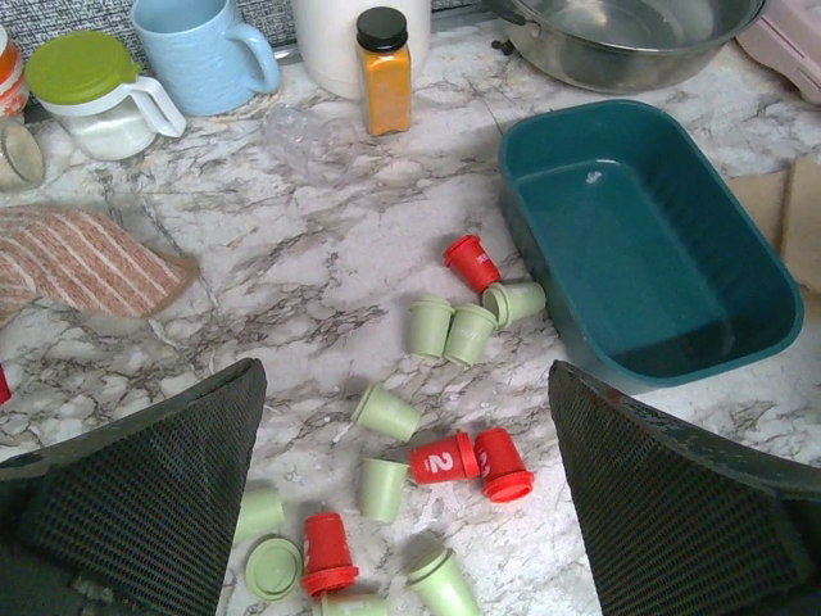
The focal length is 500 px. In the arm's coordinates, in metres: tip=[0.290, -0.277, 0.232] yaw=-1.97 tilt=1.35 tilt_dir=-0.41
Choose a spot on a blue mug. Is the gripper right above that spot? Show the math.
Blue mug: pixel (212, 60)
Where the gripper would land: (393, 475)
Gap right in the picture ≈ -0.167 m
Gap up in the picture ≈ 0.353 m
Picture right, in the arm's axes = (cos(yaw), sin(yaw)) = (cos(-1.97), sin(-1.97)) = (-0.389, -0.921)
Picture up, in the arm's axes = (-sin(yaw), cos(yaw)) = (0.921, -0.389)
Move = gap right * picture right + gap up * picture up = -0.167 * (-0.389, -0.921) + 0.353 * (0.921, -0.389) = (0.390, 0.016) m
Target = tip + move = (0.290, -0.277) + (0.390, 0.016) = (0.680, -0.261) m
Distance to move = sqrt(0.390^2 + 0.016^2) = 0.390 m
Lined up (within 0.02 m)? 0.390 >= 0.02, so no
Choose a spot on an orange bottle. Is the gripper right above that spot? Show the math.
Orange bottle: pixel (380, 26)
Where the gripper would land: (393, 475)
Gap right in the picture ≈ -0.014 m
Gap up in the picture ≈ 0.338 m
Picture right, in the arm's axes = (cos(yaw), sin(yaw)) = (cos(-1.97), sin(-1.97)) = (-0.389, -0.921)
Picture up, in the arm's axes = (-sin(yaw), cos(yaw)) = (0.921, -0.389)
Move = gap right * picture right + gap up * picture up = -0.014 * (-0.389, -0.921) + 0.338 * (0.921, -0.389) = (0.317, -0.119) m
Target = tip + move = (0.290, -0.277) + (0.317, -0.119) = (0.607, -0.396) m
Distance to move = sqrt(0.317^2 + (-0.119)^2) = 0.339 m
Lined up (within 0.02 m)? 0.339 >= 0.02, so no
